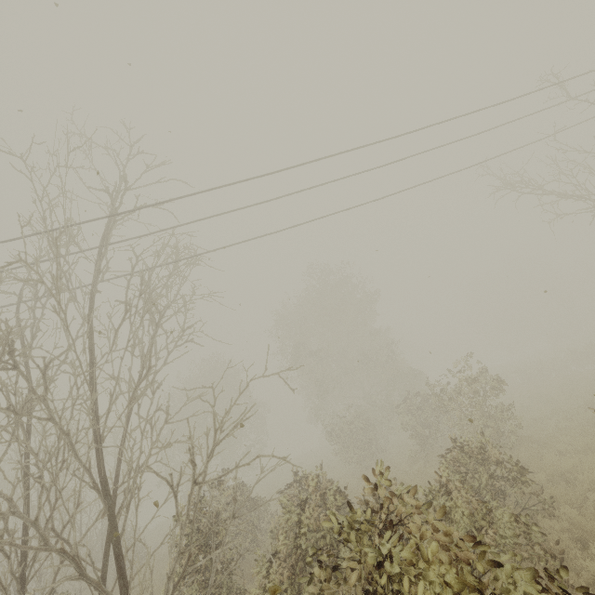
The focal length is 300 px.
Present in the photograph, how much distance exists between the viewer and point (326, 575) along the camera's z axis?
3654mm

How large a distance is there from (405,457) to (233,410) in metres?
20.2

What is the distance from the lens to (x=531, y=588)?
2.93 metres

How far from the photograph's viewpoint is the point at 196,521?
8250 millimetres

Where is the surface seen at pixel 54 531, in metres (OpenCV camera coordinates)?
(-4.71, 4.53, 5.76)

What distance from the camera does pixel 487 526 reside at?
534 centimetres

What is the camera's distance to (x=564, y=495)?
7.72m

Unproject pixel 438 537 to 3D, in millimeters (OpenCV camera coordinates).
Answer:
(1476, 2518, 3117)

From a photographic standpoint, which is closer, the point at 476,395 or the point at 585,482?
the point at 585,482

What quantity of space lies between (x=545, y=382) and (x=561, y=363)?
5106 mm

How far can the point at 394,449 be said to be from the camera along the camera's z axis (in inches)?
826

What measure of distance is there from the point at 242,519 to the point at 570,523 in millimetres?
12361

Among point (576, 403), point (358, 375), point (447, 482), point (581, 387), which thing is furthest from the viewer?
point (358, 375)

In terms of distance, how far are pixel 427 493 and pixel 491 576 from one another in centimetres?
320

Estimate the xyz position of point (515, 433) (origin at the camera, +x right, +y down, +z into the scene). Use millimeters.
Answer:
(8966, 5601, 12234)

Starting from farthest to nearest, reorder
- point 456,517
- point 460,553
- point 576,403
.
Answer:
point 576,403, point 456,517, point 460,553

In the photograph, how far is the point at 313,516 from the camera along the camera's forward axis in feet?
20.9

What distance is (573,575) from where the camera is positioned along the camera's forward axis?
17.8ft

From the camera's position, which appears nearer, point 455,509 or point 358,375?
point 455,509

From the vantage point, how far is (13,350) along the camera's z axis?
5.43 m

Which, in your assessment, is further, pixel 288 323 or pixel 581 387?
pixel 288 323

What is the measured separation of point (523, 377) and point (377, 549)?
3204 cm
